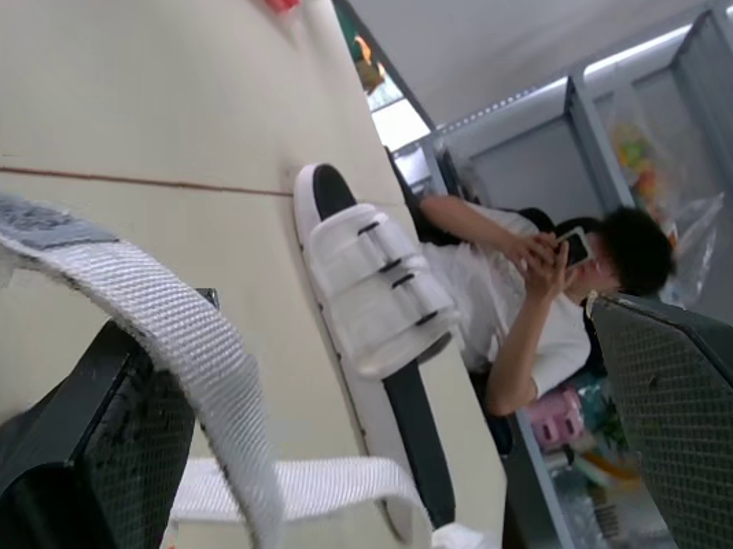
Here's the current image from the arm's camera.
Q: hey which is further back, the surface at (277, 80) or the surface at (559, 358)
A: surface at (559, 358)
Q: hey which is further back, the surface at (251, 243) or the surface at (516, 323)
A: surface at (516, 323)
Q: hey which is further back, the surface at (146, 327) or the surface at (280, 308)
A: surface at (280, 308)
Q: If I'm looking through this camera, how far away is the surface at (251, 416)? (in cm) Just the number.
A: 7.9
